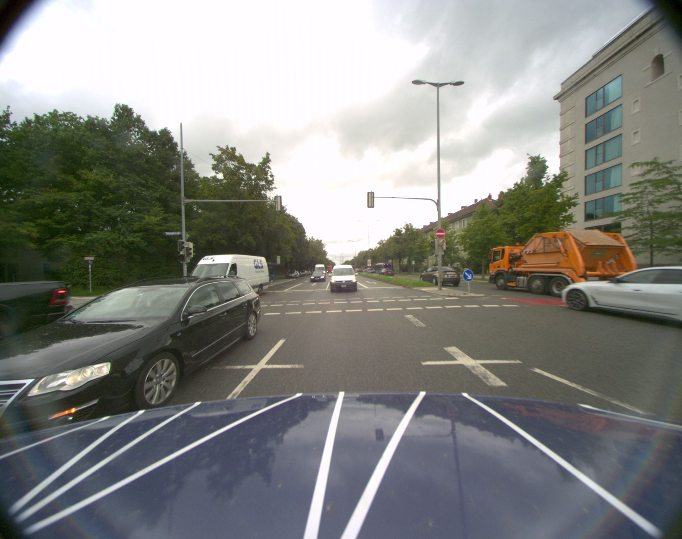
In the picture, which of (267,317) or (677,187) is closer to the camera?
(267,317)

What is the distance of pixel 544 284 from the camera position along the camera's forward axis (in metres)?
12.4

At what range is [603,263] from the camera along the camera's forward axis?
417 inches

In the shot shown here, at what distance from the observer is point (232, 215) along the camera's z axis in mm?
22877

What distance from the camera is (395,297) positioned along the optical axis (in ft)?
42.7

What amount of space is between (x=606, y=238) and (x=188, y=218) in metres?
32.2

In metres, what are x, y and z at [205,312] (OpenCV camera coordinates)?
(-2.43, 0.72, 4.25)

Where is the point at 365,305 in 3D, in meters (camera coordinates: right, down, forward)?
(0.98, 1.45, 10.38)

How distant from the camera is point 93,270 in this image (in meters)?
16.3

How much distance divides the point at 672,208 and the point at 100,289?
132 feet

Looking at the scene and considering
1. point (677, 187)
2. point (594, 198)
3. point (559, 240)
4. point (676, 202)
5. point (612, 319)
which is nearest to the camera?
point (612, 319)

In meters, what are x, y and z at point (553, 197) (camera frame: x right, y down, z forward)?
(15.77, -5.58, 17.88)

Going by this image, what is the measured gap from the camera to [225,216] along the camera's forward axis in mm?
22477

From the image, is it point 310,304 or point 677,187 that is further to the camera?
point 677,187

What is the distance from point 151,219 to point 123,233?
1961 mm

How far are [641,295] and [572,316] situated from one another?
1701mm

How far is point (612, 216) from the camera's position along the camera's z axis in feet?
64.8

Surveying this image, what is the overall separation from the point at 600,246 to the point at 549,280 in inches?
97.7

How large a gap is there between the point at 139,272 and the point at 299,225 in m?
34.6

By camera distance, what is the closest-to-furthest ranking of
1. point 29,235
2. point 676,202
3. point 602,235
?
point 602,235, point 29,235, point 676,202

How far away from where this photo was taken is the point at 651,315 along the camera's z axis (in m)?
5.86

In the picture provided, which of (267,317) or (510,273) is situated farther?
(510,273)

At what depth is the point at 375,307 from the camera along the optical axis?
981 centimetres
